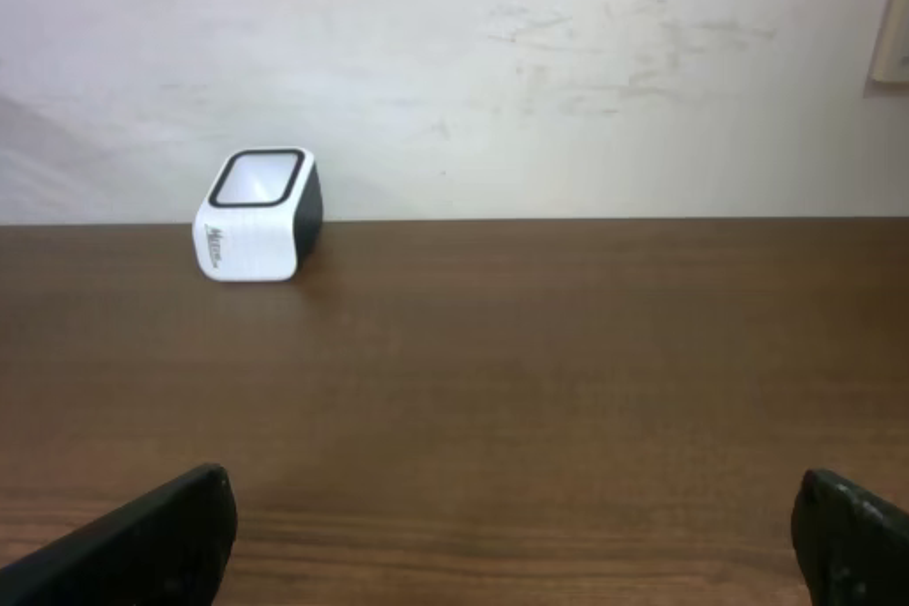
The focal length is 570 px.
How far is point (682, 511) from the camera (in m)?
0.293
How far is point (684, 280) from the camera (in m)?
0.505
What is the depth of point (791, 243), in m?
0.566
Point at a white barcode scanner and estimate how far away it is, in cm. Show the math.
Location: (259, 217)
Endpoints: (196, 214), (321, 214)
Span in the image = 321 - 196 = 125 px
Real span ≈ 11.2 cm
Depth = focal length * real span / span in the image = 570 * 11.2 / 125 = 51.1 cm
